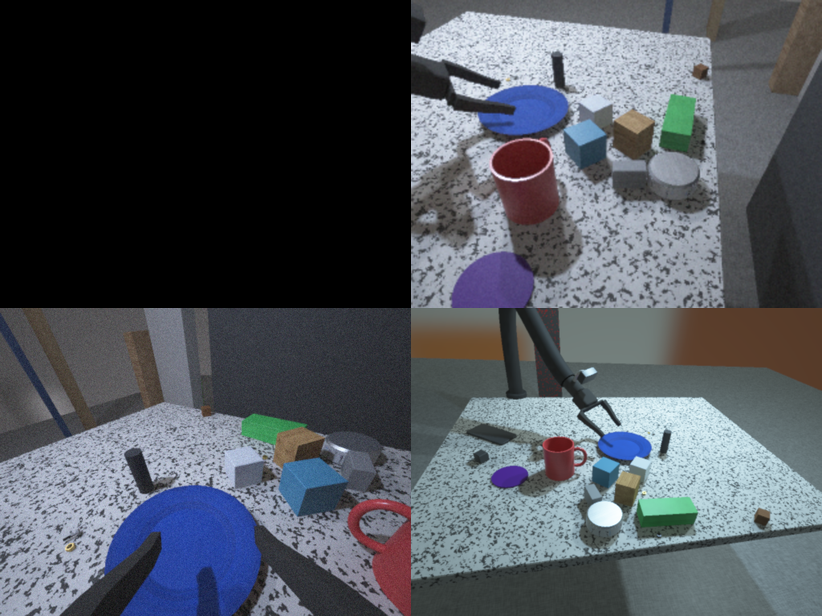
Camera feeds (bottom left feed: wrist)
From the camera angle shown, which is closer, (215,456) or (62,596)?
(62,596)

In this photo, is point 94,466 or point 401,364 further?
point 401,364

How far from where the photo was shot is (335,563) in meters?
0.193

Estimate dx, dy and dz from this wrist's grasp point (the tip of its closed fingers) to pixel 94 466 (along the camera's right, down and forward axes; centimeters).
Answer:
(-25.2, -5.8, 24.0)

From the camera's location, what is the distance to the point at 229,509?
252 mm

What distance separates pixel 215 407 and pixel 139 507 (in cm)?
90.1

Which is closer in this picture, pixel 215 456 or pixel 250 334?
pixel 215 456

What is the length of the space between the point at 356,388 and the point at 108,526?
32.89 inches

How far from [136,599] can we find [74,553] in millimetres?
120

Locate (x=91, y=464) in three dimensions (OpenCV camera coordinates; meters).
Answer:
(-0.263, 0.006, 0.404)

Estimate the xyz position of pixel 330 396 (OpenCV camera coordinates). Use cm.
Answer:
(47.7, -25.0, 67.2)

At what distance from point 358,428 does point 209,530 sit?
74.8 centimetres

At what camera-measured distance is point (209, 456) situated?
38.8 cm

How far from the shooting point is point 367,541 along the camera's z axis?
0.602 ft

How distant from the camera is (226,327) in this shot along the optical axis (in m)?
0.791

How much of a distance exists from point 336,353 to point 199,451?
610 millimetres

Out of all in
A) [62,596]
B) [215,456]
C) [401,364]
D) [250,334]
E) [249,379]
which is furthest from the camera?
[249,379]

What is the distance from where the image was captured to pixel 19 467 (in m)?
0.425

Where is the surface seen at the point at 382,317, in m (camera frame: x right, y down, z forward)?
(0.506, -0.414, 0.503)

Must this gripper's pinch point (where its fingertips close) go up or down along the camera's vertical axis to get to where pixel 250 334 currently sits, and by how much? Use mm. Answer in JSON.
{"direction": "up", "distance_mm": 607}

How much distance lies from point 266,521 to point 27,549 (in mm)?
331

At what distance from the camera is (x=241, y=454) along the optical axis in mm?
297

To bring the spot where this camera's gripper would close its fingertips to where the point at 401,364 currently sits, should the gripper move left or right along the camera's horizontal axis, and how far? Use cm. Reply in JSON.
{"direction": "right", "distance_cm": 58.1}

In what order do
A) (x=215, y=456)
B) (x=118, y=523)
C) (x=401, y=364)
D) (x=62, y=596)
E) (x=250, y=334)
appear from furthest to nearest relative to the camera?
(x=250, y=334) → (x=401, y=364) → (x=215, y=456) → (x=118, y=523) → (x=62, y=596)

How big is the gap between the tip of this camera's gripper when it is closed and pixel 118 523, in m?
0.171

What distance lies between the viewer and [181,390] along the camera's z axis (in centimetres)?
186.5

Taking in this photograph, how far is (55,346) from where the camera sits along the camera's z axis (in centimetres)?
192.5
